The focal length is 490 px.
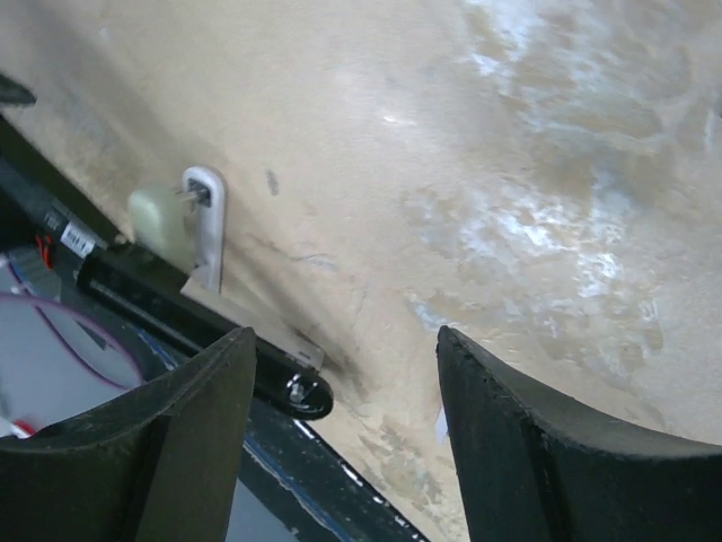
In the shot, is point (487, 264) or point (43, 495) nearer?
point (43, 495)

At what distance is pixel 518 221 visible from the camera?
0.210 m

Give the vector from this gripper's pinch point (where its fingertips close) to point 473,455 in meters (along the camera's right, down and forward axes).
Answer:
(0.031, 0.013, -0.038)

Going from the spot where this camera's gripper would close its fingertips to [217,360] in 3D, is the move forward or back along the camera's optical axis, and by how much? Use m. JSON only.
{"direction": "back", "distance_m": 0.037}

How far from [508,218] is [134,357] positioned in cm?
34.5

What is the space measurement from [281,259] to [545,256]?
15.0 cm

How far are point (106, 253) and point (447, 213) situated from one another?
0.566 feet

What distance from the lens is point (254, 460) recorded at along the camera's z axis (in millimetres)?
378

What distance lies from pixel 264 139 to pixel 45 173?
121mm

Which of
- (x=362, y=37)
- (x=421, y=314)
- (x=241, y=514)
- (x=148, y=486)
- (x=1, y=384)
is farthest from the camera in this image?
(x=1, y=384)

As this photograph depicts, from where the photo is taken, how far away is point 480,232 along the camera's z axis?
0.221 meters

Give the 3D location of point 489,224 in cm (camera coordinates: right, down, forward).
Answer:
(5.6, -2.1, 21.7)

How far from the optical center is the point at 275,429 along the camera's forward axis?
35.7cm

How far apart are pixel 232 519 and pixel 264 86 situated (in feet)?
1.251

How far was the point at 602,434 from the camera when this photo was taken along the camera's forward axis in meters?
0.074

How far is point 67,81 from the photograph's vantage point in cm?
33.2

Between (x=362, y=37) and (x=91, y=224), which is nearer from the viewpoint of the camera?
(x=362, y=37)

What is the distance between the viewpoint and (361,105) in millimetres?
227

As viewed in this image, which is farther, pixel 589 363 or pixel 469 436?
pixel 589 363

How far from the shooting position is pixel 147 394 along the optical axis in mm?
90

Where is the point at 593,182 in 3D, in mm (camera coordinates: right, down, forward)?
(89, -34, 190)

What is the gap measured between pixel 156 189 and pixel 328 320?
12.0cm

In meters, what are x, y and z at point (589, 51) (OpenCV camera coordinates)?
(0.080, -0.077, 0.174)

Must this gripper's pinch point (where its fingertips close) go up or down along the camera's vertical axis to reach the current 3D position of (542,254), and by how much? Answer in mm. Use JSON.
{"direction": "up", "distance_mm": 35}

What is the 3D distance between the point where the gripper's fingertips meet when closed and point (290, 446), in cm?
23.6

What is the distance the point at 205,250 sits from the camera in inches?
12.36

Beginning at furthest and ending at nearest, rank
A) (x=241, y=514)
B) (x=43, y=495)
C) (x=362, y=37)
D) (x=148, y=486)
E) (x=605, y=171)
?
(x=241, y=514) → (x=362, y=37) → (x=605, y=171) → (x=148, y=486) → (x=43, y=495)
